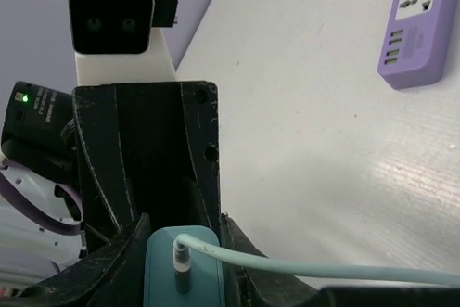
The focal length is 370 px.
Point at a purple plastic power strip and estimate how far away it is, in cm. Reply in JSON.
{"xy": [412, 61], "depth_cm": 33.9}
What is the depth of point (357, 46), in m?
0.433
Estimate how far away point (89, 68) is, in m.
0.206
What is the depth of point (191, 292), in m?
0.123
